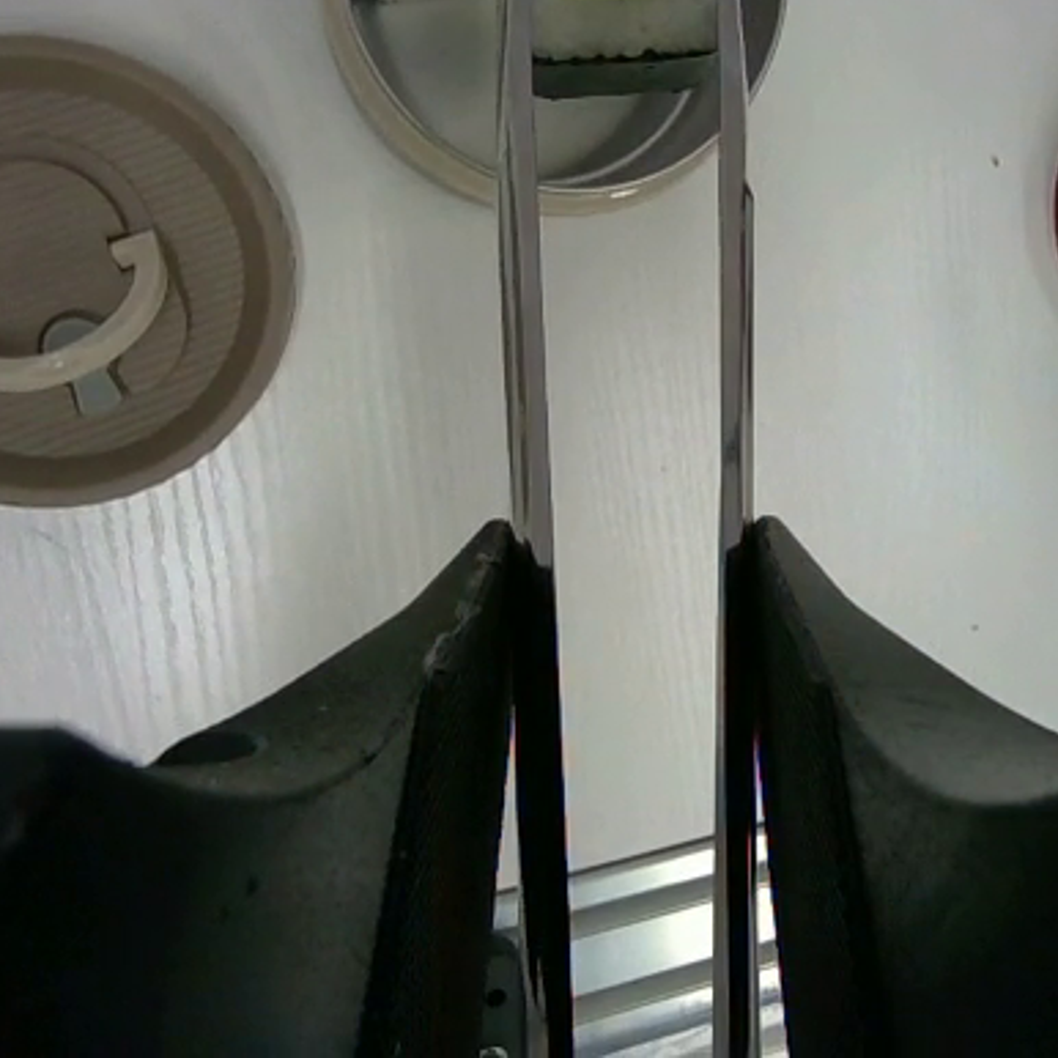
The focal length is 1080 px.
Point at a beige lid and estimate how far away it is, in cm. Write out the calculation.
Position in the image: (31, 261)
Opposite edges: (32, 37), (32, 502)
Span in the image = 502 - 37 = 465 px
Actual span: about 11.3 cm
Distance = focal length * actual span / span in the image = 1080 * 11.3 / 465 = 26.2 cm
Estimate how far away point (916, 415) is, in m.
0.353
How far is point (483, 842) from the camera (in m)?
0.109
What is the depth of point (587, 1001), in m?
0.344
